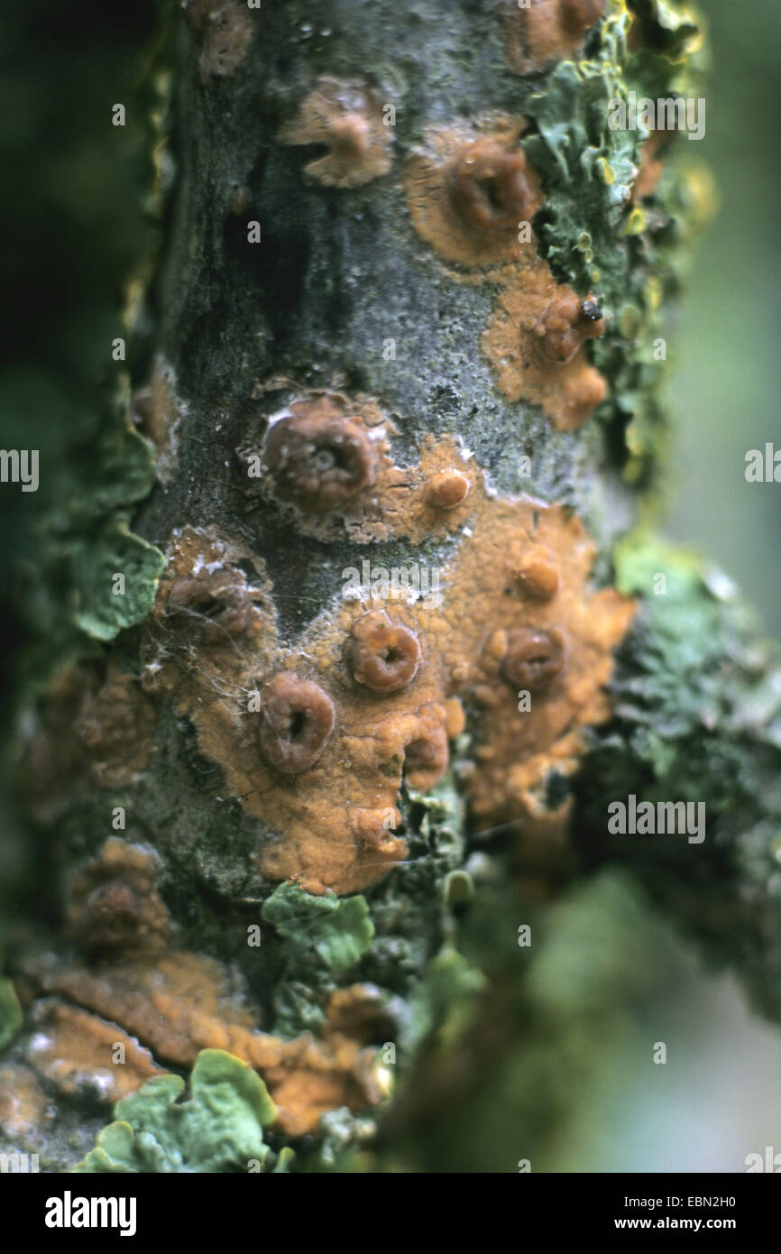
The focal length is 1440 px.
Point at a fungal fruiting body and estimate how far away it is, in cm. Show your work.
Location: (396, 678)
Endpoints: (215, 761), (611, 592)
Apparent span = sqrt((611 - 215)^2 + (761 - 592)^2) = 431 px
Physical span: about 1.4 cm
Depth = focal length * physical span / apparent span = 1440 * 1.4 / 431 = 4.7 cm
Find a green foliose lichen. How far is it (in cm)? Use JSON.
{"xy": [192, 1125], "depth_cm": 4.7}
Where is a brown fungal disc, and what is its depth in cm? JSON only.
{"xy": [318, 456], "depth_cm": 4.6}
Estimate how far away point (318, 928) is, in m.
0.049
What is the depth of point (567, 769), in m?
0.053
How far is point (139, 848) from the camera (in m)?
0.050
